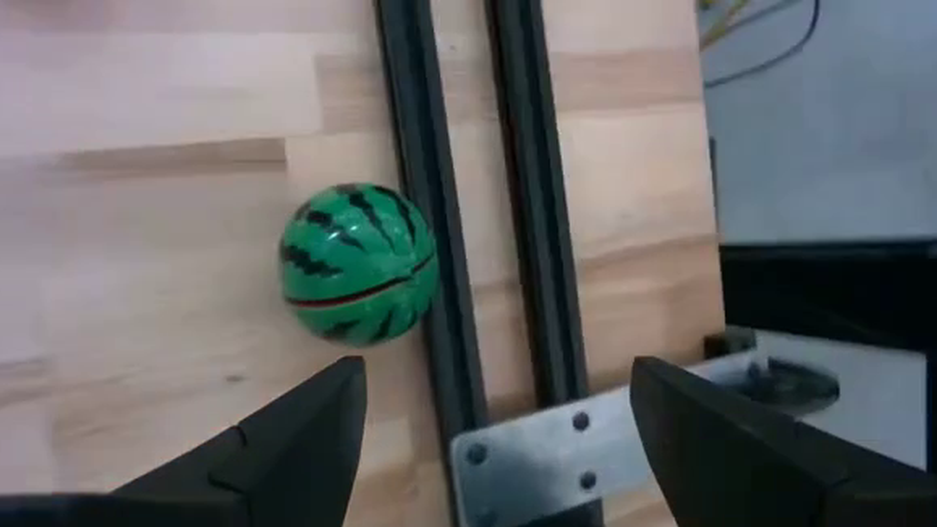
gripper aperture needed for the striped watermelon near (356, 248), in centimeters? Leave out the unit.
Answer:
5.6
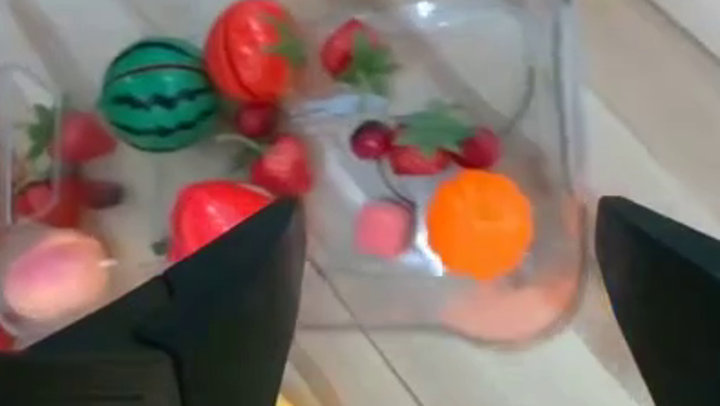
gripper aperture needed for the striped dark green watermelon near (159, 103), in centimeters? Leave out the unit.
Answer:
5.5
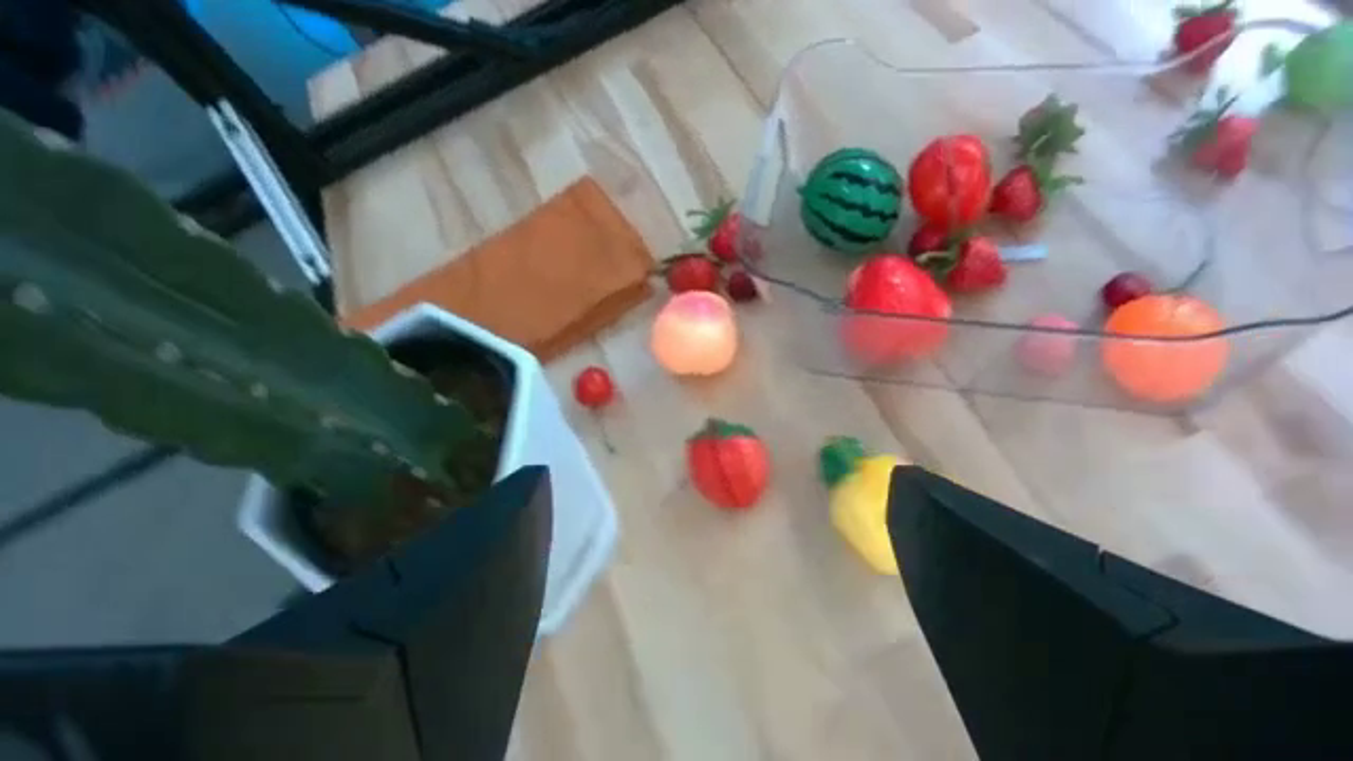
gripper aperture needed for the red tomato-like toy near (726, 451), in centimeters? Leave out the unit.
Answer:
4.2
